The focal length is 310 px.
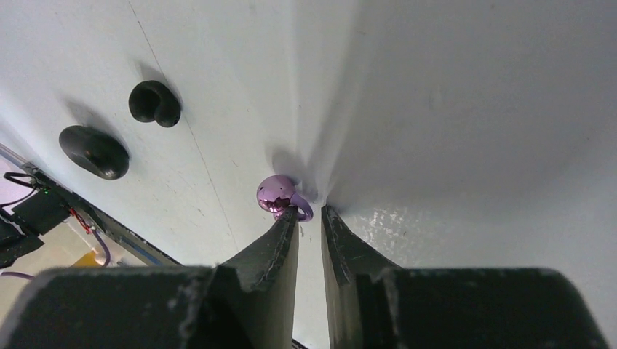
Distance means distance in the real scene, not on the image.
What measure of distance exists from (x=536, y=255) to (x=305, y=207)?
0.300 feet

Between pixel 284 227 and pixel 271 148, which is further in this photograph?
pixel 271 148

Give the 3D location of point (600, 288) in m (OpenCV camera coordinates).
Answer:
(0.091, 0.035, 0.098)

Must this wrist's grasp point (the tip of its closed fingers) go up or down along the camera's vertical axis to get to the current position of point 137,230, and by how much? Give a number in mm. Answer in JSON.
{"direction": "down", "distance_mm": 57}

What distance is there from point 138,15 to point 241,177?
0.288ft

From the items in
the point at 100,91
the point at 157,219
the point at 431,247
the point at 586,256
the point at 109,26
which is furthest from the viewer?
the point at 157,219

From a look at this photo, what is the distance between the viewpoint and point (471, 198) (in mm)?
102

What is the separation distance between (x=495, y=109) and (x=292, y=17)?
6.3 cm

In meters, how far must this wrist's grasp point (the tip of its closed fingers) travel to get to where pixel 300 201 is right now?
0.007

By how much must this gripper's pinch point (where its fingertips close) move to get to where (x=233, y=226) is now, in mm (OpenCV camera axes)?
(-56, 20, 78)

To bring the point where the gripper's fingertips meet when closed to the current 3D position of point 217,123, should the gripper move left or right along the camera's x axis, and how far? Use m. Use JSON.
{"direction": "left", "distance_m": 0.045}

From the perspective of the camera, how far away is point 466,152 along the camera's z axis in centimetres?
9.2

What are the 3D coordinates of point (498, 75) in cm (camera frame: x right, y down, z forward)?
(4.5, -2.4, 7.5)

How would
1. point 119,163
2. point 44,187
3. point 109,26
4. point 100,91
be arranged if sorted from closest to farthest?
1. point 109,26
2. point 100,91
3. point 119,163
4. point 44,187

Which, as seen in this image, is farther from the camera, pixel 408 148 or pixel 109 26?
pixel 109 26

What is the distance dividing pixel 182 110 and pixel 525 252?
0.529ft

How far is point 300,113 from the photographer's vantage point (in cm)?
11.8

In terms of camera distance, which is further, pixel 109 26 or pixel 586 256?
pixel 109 26

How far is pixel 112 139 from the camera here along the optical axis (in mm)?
240

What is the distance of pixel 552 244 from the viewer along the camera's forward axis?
9.7 centimetres

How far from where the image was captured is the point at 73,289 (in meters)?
0.033

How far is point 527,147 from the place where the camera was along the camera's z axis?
82mm

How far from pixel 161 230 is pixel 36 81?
0.587 ft

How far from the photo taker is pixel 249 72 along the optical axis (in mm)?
118

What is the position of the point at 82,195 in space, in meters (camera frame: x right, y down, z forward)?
(-0.349, 0.030, 0.474)

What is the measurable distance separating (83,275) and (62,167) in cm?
49.5

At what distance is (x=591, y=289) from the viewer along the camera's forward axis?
100 mm
